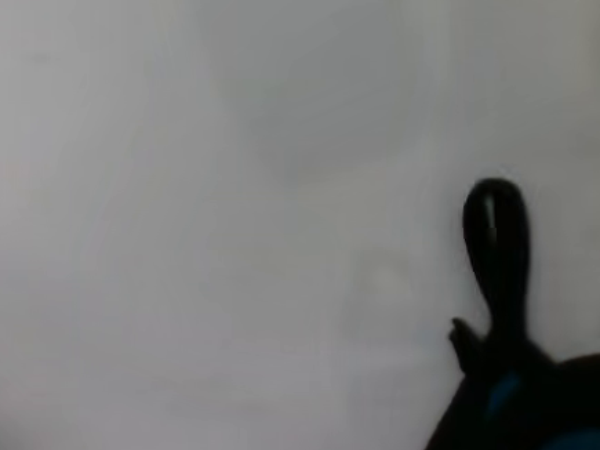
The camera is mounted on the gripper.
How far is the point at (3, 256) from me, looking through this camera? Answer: 23 cm.
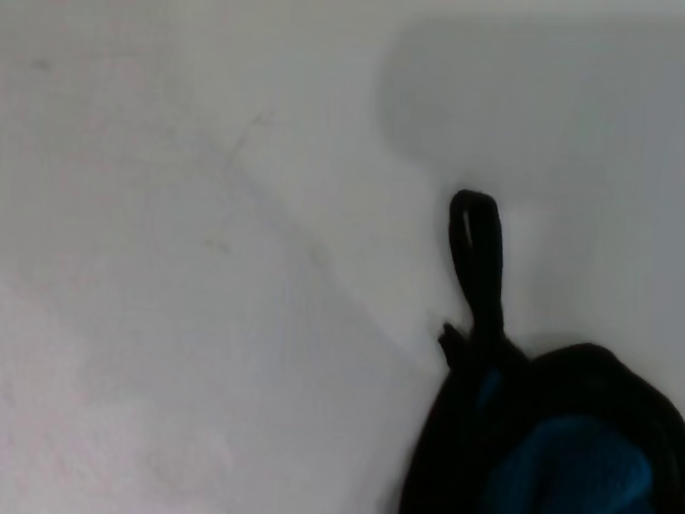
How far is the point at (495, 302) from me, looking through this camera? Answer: 19 cm.
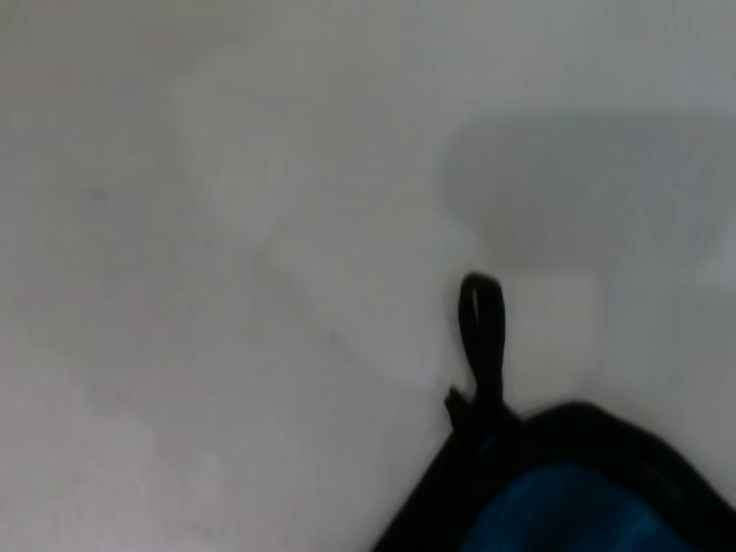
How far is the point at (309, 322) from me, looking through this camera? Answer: 22 cm.
